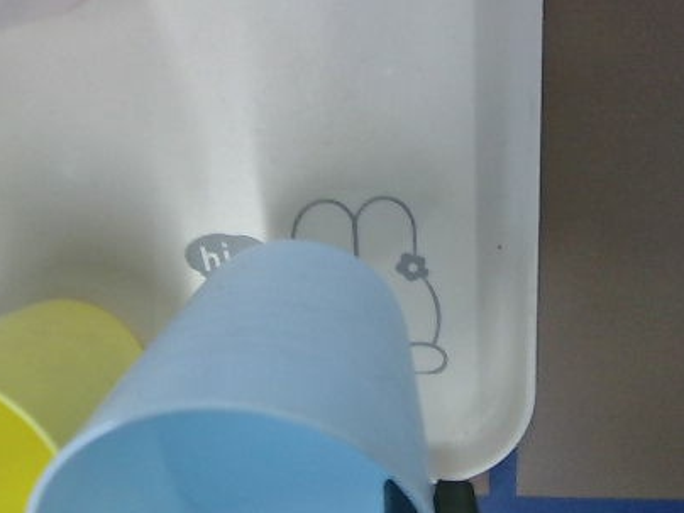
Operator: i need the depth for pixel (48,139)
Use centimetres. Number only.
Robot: 27.7
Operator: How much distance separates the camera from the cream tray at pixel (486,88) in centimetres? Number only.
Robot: 25.4
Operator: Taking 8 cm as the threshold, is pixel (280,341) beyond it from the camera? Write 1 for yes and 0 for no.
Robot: 1
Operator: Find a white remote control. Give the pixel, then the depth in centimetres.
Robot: not visible
